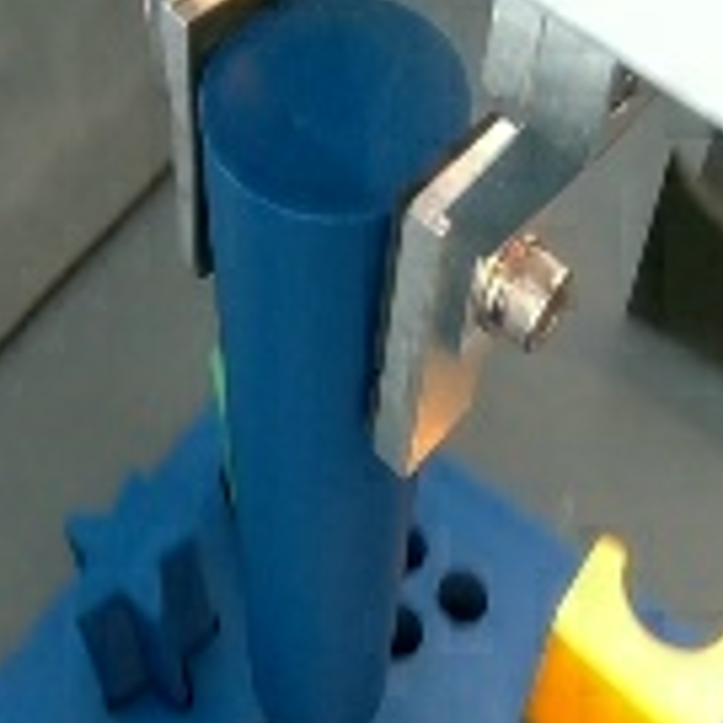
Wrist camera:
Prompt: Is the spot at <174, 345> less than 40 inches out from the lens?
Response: yes

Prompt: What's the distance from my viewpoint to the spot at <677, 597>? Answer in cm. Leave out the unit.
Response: 36.4

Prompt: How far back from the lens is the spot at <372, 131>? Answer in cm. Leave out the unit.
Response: 13.6

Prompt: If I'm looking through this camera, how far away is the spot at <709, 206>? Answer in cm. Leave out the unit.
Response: 39.5

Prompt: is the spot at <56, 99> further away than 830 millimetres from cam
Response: no

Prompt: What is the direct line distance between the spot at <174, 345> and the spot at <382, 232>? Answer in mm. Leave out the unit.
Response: 323

